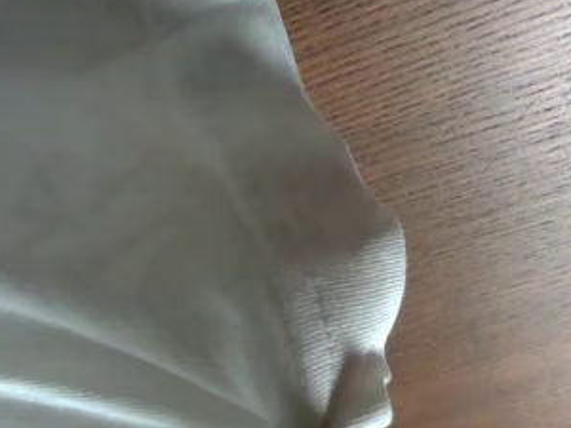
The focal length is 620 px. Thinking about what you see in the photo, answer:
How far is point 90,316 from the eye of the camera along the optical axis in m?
0.192

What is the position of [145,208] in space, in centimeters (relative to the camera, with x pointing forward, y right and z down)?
(17.1, -3.8, -0.1)

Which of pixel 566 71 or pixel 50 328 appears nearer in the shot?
pixel 566 71

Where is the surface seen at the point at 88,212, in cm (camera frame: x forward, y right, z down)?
(17.2, -5.4, 0.0)

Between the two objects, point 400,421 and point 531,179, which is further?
point 400,421

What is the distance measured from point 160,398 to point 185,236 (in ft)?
0.222

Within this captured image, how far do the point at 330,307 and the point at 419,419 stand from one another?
16.7cm

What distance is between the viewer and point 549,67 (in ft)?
0.498

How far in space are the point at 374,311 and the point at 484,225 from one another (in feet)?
0.280

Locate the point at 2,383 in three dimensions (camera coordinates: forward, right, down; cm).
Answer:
(21.1, -9.6, 5.8)

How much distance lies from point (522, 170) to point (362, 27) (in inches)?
2.57

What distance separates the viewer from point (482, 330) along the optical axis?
219 mm

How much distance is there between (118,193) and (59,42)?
43mm

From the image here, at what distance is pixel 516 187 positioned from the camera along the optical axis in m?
0.177

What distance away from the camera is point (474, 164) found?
0.170 meters

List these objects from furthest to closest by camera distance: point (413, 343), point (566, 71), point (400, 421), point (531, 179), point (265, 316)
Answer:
point (400, 421) → point (413, 343) → point (531, 179) → point (566, 71) → point (265, 316)

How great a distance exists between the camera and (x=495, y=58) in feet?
0.490

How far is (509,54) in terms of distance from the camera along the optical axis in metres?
0.149

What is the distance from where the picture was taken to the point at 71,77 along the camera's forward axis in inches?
5.78

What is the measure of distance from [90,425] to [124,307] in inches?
2.16

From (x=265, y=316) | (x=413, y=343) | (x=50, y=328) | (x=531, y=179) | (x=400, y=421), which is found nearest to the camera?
(x=265, y=316)

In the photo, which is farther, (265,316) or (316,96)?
(316,96)

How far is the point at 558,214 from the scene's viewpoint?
0.605ft
